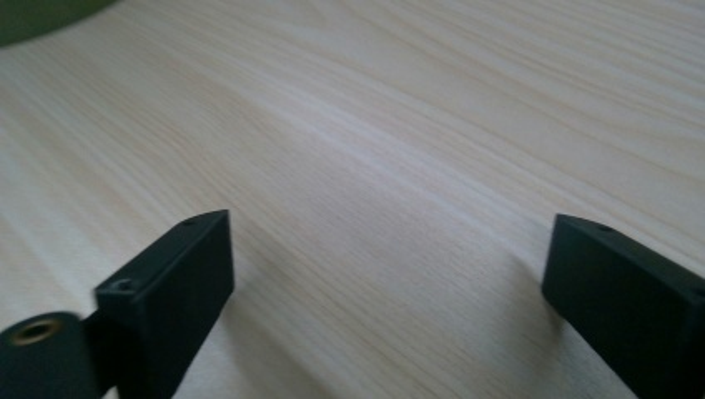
what is distance of the surface at x=271, y=303 to the camera
=> About 10.7 centimeters
I'd like the distance from the camera to the surface at x=57, y=285.
=> About 11.1 centimeters
what is distance of the surface at x=486, y=27 to the camera
=> About 15.9 centimeters
Need depth of the surface at x=118, y=22 from the camera.
=> About 16.6 centimeters
Which would the camera see as farther away: the surface at x=50, y=60 or the surface at x=301, y=135?
=> The surface at x=50, y=60
How far would I have to move to get from the surface at x=118, y=22 to the surface at x=57, y=285 in a straight line?
=> About 12.3 centimeters
Now find how far the surface at x=50, y=60 is from the surface at x=486, y=27.
=> About 19.1 centimeters
how far away is the surface at x=398, y=97 from the surface at x=301, y=135
=> About 4.1 centimeters
